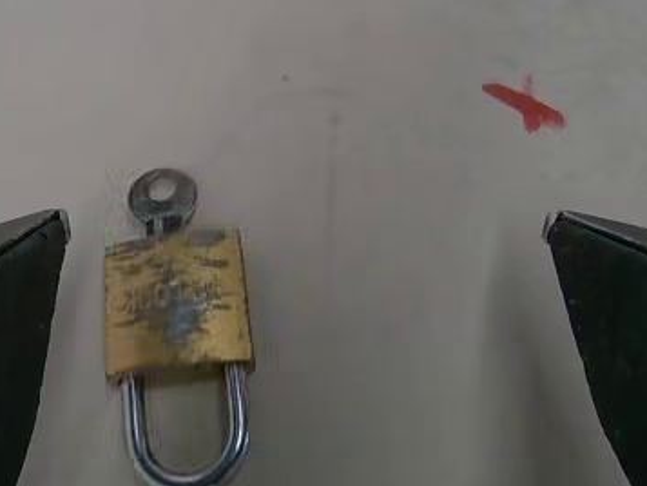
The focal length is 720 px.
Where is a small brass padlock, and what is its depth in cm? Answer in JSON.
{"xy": [174, 283], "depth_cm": 11.1}
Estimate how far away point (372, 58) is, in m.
0.137
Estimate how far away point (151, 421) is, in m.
0.107
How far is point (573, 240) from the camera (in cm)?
9.5
